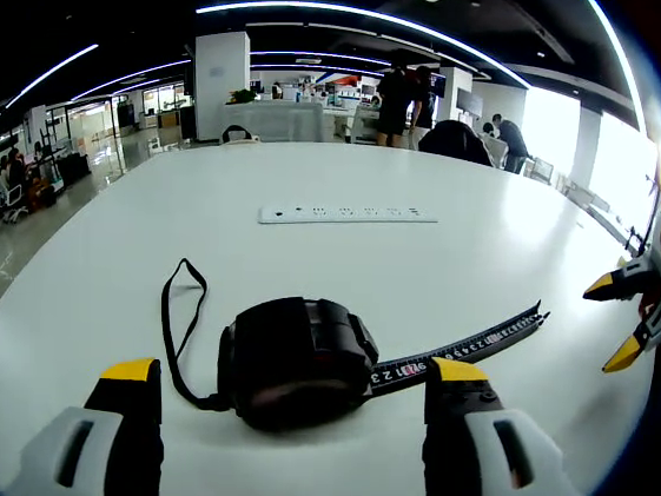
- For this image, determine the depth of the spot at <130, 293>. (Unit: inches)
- 7.8 in
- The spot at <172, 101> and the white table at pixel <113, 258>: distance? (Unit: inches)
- 245.6 in
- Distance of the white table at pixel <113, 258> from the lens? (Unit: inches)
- 9.3 in
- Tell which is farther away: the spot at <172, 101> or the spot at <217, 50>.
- the spot at <172, 101>
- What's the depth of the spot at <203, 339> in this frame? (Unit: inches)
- 6.9 in
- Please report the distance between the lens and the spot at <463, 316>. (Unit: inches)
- 8.9 in
